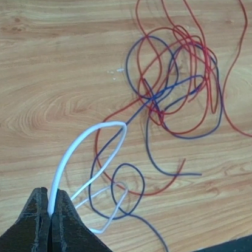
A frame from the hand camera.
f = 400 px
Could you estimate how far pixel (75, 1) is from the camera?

0.452 meters

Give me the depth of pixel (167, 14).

0.502 meters

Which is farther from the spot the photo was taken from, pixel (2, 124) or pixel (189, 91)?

Pixel (189, 91)

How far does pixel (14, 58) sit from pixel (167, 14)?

0.201 meters

